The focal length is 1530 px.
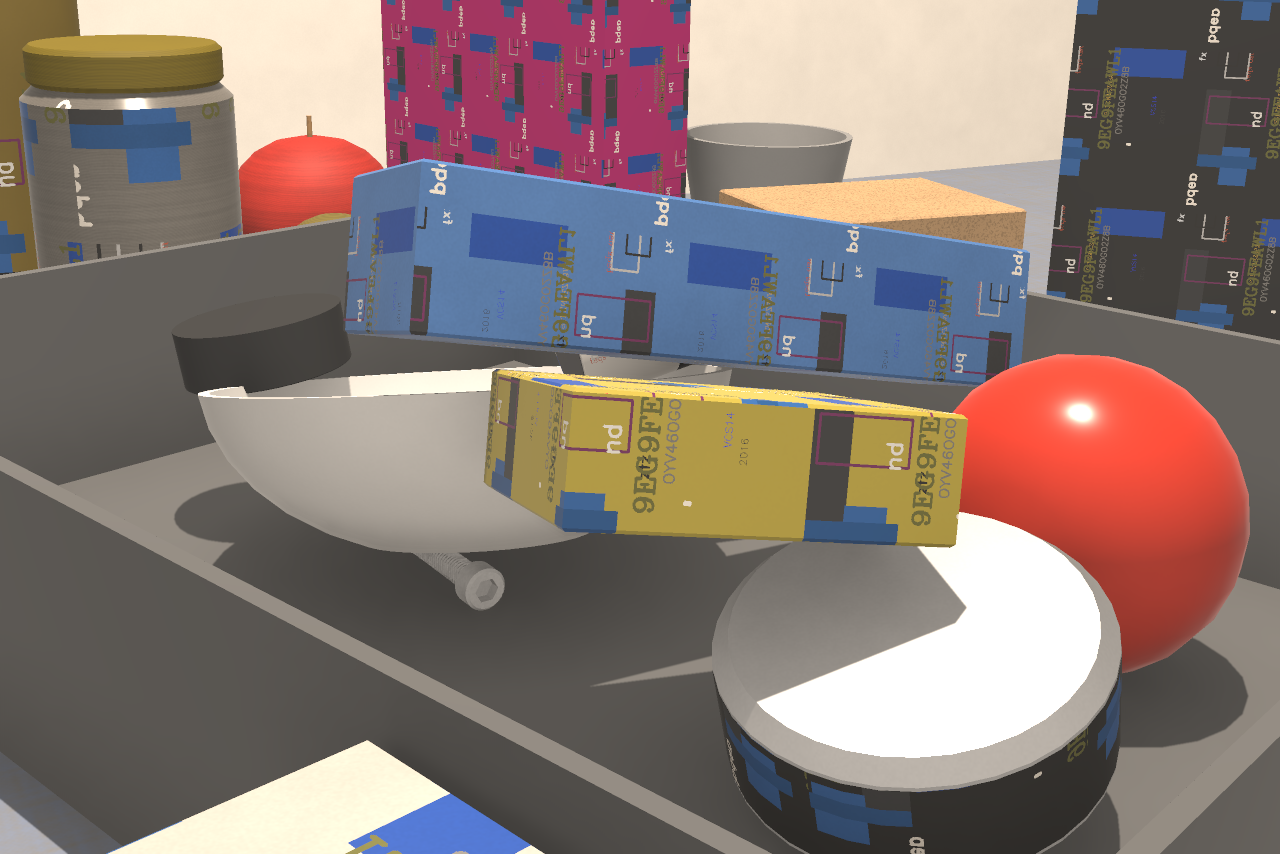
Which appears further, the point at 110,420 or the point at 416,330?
the point at 110,420

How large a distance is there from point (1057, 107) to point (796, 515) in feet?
3.50

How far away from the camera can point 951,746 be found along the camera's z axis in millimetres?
291

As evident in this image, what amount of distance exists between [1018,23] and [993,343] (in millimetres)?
885

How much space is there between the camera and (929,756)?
0.29m

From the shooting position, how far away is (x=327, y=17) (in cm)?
94.7

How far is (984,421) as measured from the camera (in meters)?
0.37

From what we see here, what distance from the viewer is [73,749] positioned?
32.8 cm

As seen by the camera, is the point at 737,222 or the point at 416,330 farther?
the point at 737,222

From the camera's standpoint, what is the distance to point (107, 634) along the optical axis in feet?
1.00

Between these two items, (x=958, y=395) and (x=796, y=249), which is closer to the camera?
(x=796, y=249)

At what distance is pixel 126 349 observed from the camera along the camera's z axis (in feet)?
1.69

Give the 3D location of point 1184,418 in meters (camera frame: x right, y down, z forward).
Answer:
(0.129, -0.002, 0.363)

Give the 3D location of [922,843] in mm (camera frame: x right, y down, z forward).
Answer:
(55, 81, 297)

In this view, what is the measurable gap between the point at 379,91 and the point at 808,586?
0.72 m

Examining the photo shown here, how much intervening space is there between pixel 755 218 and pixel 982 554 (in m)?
0.10

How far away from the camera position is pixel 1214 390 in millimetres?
446
